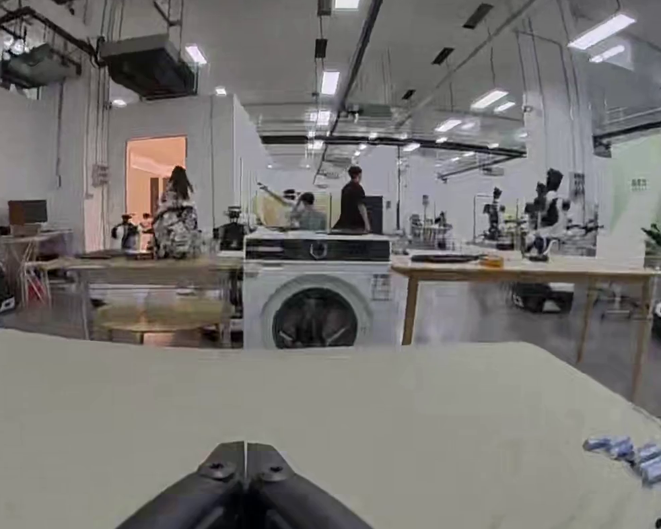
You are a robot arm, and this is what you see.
is the camera less than 100 centimetres away from the pale green table at [156, 413]
Write 1 for yes and 0 for no. 1
Of pixel [497, 275] and pixel [25, 67], which one is farther from the camera? Pixel [25, 67]
Straight-line distance, the pale green table at [156, 413] to pixel [25, 67]? Report lengths in cm. 609 centimetres
Which is nearer to the camera, would you say: pixel [19, 315] or pixel [52, 180]? Pixel [19, 315]
Quick one: pixel [303, 28] nearer the lens than pixel [46, 338]? Write 1 for yes and 0 for no. 0
Is pixel [412, 7] less than 1000 centimetres from the camera? Write 1 for yes and 0 for no. 1
Measure how far pixel [412, 7] and pixel [52, 180] are from each other. Report lengths in cm. 748 centimetres
